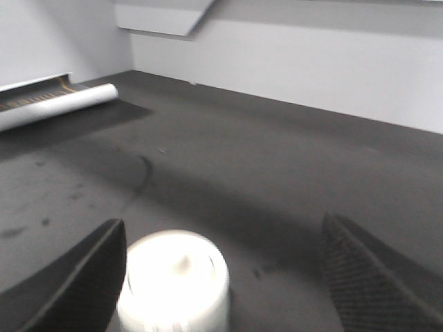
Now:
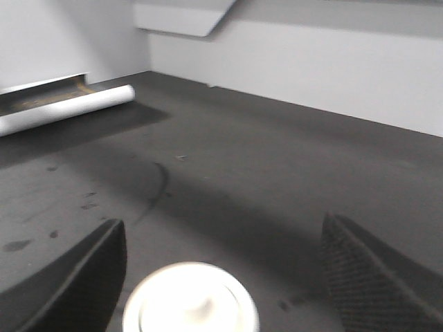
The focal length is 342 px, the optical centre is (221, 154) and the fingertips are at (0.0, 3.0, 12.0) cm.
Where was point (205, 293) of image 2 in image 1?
[184, 252]
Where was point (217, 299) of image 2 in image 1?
[194, 257]
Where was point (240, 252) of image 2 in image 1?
[219, 231]
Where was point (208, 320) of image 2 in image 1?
[187, 274]
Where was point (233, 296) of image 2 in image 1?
[210, 259]
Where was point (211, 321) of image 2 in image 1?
[189, 274]
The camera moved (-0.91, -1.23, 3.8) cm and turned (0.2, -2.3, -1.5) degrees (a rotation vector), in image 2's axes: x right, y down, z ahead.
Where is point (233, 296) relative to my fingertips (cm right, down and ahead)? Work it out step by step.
Same point in image 1: (210, 259)
Lens distortion: small
Without the rotation = (210, 259) rotated by (-0.2, 2.3, 1.5) degrees = (221, 260)
Disparity in y = 260 - 296 = -36 px
Pixels from centre = 260 - 154 = 106 px
Depth = (focal length * move down - pixels from centre * move ahead) / disparity = (342 * (-1.23) - 106 * 3.8) / (-36) = (-420.66 - 402.8) / (-36) = -823.46 / (-36) = 22.9 cm
Right of the camera = (x - centre x) * depth / focal length = (233 - 221) * 22.9 / 342 = 0.8 cm
Down from the camera = (y - centre y) * depth / focal length = (296 - 154) * 22.9 / 342 = 9.5 cm
Offset = (right, down, depth) - fingertips = (0.8, 9.5, 22.9) - (0.0, 3.0, 12.0) = (0.8, 6.5, 10.9) cm
Between the fingers? no
